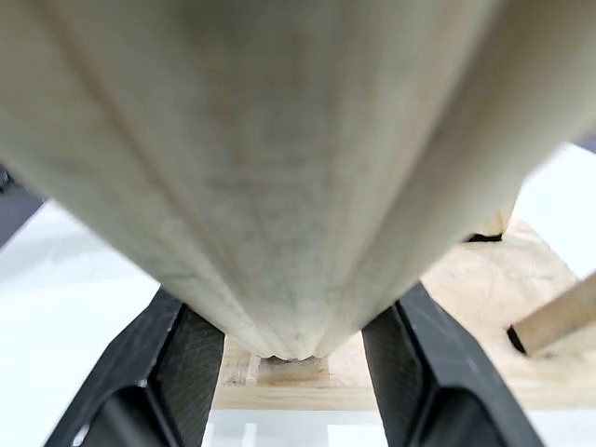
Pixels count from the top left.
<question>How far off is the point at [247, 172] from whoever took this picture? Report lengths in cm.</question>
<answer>That's 4.1 centimetres.</answer>
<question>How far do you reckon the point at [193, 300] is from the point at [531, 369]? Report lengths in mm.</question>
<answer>Approximately 145 millimetres.</answer>
